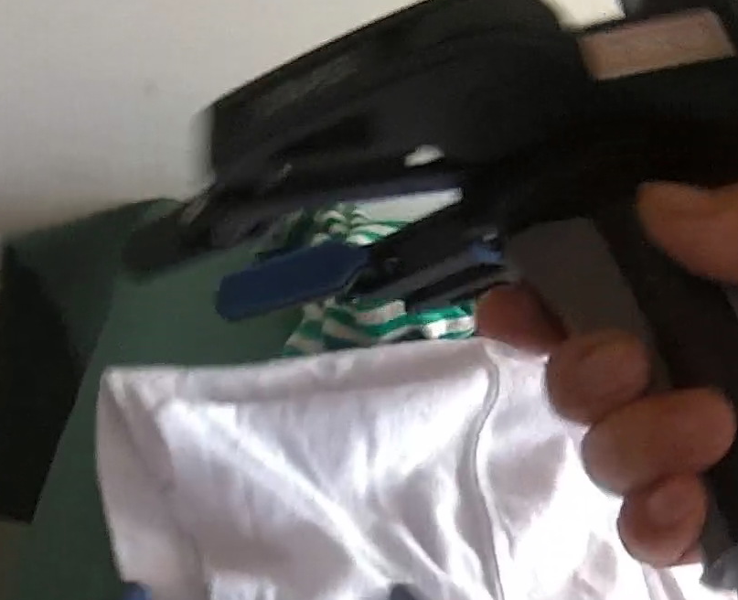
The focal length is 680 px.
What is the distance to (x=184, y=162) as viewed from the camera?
0.492 meters

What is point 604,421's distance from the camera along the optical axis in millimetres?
134

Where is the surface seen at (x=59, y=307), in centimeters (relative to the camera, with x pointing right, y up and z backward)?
(-24.0, 0.0, -50.2)

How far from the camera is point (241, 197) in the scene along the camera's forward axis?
173mm

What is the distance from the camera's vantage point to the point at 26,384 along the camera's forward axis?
1.758 ft

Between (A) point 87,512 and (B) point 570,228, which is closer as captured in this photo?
(B) point 570,228

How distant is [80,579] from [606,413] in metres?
0.156

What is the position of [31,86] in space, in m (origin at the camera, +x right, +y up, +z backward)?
(-0.232, 0.164, -0.437)

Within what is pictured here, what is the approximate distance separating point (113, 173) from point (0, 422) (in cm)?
26.5

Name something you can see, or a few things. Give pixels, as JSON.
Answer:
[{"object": "white garment", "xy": [347, 509]}, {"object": "green-and-white striped garment", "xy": [365, 317]}]

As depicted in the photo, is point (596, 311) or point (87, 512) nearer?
point (596, 311)

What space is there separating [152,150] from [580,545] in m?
0.391

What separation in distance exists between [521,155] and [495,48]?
3.1cm

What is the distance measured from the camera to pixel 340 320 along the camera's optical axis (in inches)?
12.30

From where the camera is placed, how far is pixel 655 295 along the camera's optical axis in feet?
0.446

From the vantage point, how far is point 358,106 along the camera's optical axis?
0.141m

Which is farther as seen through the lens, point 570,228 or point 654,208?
point 570,228

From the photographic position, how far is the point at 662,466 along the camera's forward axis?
123mm
